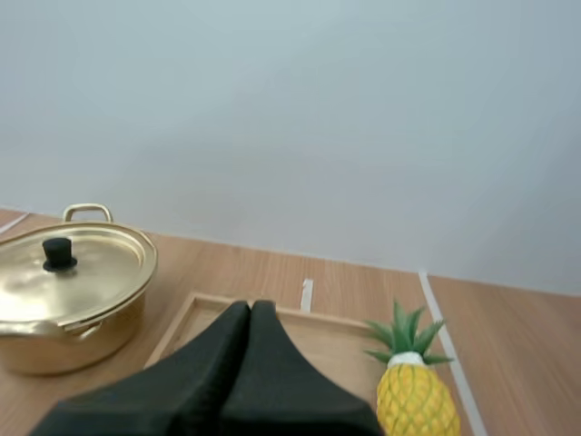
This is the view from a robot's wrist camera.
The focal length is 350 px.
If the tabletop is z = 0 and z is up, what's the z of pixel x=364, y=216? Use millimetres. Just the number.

77

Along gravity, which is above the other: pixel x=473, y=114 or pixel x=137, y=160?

pixel x=473, y=114

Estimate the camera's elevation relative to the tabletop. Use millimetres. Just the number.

287

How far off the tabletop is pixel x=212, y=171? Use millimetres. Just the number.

113

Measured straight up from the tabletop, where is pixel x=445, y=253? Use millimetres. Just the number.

39

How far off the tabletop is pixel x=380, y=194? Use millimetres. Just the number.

114

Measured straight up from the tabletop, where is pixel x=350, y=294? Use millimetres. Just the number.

0

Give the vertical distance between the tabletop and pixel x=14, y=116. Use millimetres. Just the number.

152

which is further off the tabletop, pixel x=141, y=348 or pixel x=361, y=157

pixel x=361, y=157

